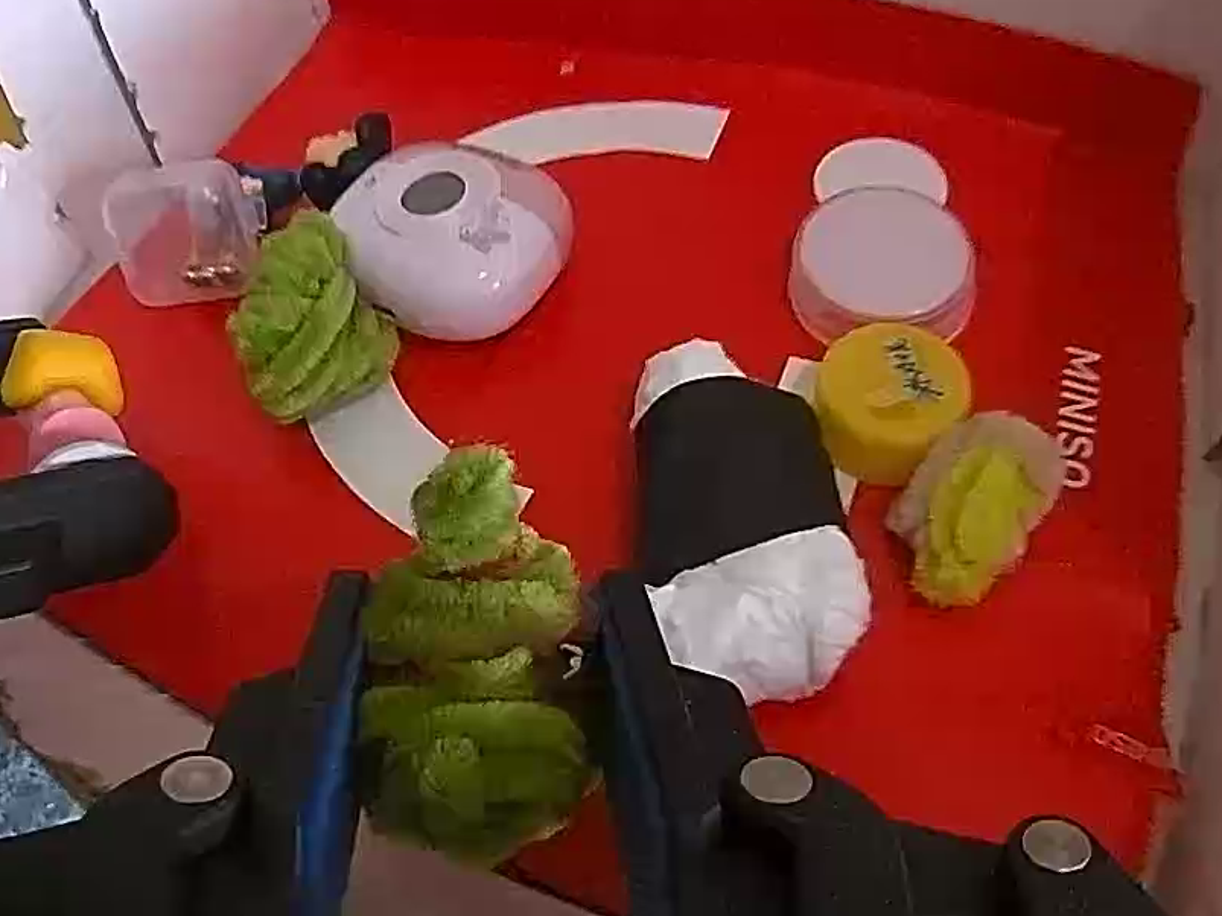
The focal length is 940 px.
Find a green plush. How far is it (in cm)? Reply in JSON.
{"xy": [311, 341], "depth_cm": 17.2}
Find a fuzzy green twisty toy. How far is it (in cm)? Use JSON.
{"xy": [480, 767], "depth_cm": 8.9}
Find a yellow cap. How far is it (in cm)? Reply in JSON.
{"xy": [47, 361], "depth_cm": 14.9}
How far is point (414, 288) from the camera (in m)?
0.183
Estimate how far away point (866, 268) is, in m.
0.176
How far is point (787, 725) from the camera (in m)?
0.131
